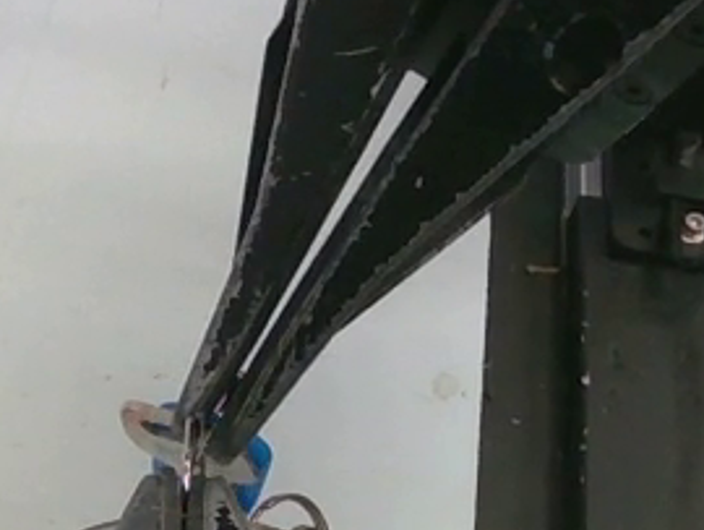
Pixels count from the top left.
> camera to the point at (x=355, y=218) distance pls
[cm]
14.0 cm
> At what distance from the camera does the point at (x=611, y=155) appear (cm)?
50.8 cm
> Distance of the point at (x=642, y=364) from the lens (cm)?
45.6 cm
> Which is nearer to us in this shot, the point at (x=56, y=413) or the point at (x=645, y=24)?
the point at (x=645, y=24)
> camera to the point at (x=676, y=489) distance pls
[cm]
42.4 cm
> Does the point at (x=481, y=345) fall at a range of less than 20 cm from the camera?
nope
